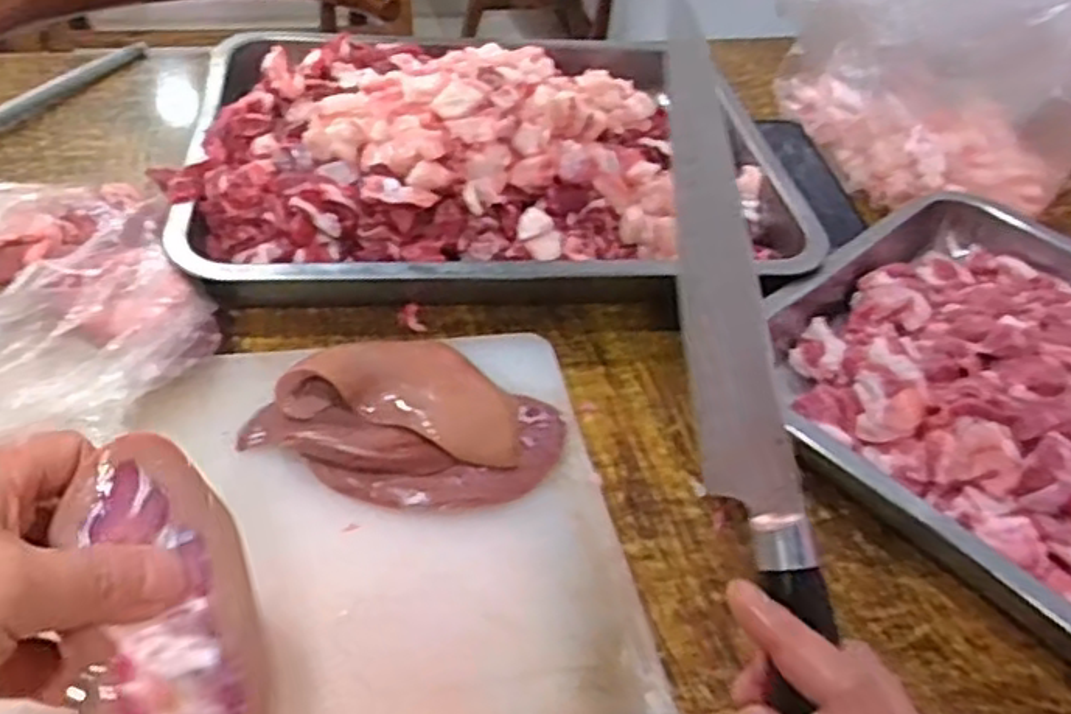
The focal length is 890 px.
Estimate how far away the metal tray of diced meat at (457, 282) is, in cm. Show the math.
Edges: (162, 227), (823, 227)
True size ≈ 42.8 cm
Size in pixels = 823 − 162 = 661 px
Depth = focal length × true size ÷ size in pixels = 890 × 42.8 ÷ 661 = 57.6 cm
